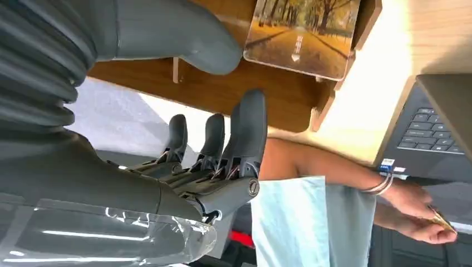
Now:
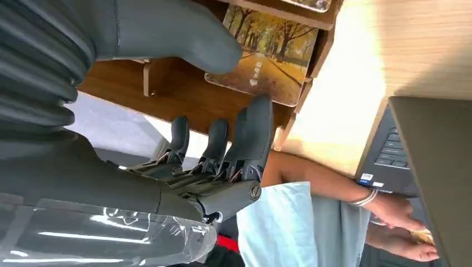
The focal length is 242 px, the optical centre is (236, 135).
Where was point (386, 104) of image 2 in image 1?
[412, 83]
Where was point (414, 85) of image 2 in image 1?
[443, 61]
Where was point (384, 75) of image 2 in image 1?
[412, 53]
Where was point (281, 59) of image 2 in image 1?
[323, 31]
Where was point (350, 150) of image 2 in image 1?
[371, 135]
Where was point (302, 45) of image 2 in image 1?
[344, 16]
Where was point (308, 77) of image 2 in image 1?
[352, 49]
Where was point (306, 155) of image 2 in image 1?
[324, 143]
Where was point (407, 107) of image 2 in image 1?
[438, 84]
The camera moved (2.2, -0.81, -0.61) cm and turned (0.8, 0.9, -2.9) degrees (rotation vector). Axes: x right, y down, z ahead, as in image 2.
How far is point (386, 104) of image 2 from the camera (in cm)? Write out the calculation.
In image 1: (412, 83)
Lens distortion: small
Corrected for the turn = (412, 83) rotated by (-0.8, -0.9, 2.9) degrees = (408, 96)
Shift in x = 408 − 386 = 22 px
Pixels from centre = 408 − 236 = 172 px
Depth = (focal length × move right − pixels from centre × move ahead) ÷ shift = (242 × 2.2 − 172 × (-0.61)) ÷ 22 = (532.4 − (-104.92)) ÷ 22 = 637.32 ÷ 22 = 29.0 cm
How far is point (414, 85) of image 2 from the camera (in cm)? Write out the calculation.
In image 1: (443, 61)
Lens distortion: small
Corrected for the turn = (443, 61) rotated by (-0.8, -0.9, 2.9) degrees = (439, 76)
Shift in x = 439 − 414 = 25 px
Pixels from centre = 439 − 236 = 203 px
Depth = (focal length × move right − pixels from centre × move ahead) ÷ shift = (242 × 2.2 − 203 × (-0.61)) ÷ 25 = (532.4 − (-123.83)) ÷ 25 = 656.23 ÷ 25 = 26.2 cm
